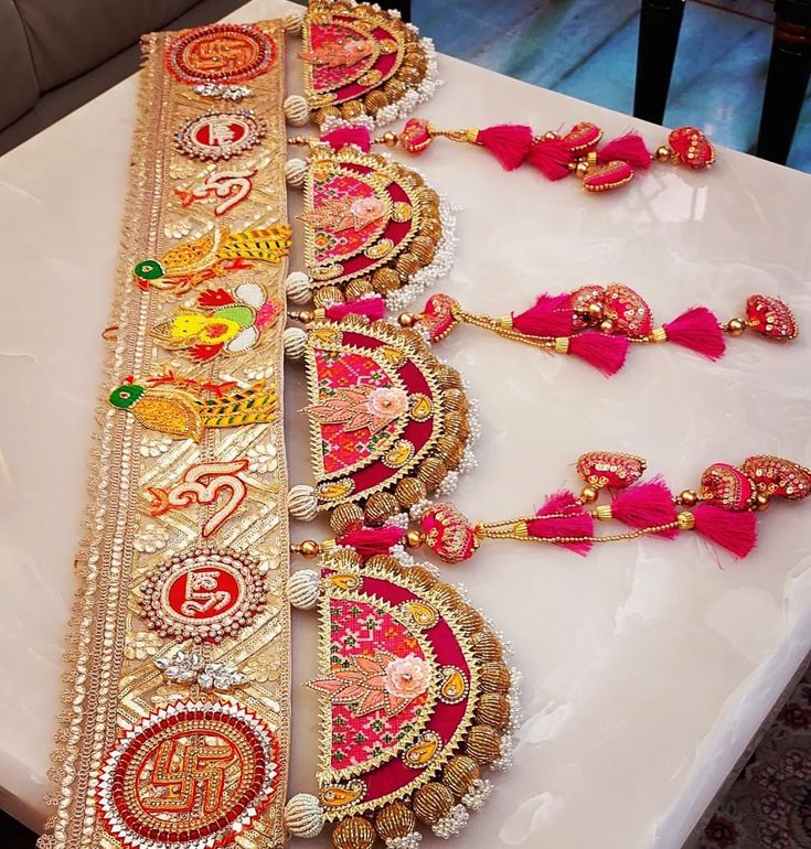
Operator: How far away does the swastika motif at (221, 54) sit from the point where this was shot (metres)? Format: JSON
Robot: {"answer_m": 1.185}
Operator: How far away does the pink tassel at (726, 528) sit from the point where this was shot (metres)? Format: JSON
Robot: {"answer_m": 0.869}
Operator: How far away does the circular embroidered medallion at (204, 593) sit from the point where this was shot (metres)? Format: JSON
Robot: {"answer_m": 0.854}
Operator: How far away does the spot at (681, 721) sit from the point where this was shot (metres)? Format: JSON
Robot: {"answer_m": 0.808}
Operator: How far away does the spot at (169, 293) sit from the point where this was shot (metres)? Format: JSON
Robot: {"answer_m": 1.014}
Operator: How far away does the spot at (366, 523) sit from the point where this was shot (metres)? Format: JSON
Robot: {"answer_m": 0.894}
